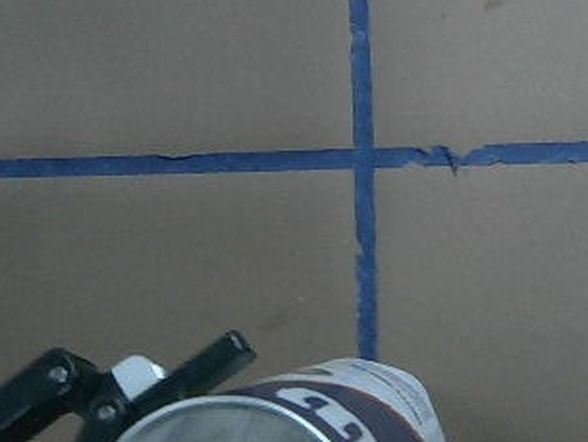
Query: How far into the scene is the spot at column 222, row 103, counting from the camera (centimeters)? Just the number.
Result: 46
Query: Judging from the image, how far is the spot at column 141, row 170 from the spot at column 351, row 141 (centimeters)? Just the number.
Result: 11
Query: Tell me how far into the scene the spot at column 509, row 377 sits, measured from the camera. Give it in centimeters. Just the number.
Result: 42
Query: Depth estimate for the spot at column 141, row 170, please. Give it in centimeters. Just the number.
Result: 46
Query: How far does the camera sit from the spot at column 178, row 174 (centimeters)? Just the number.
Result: 46
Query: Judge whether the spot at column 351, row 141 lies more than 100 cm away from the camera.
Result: No
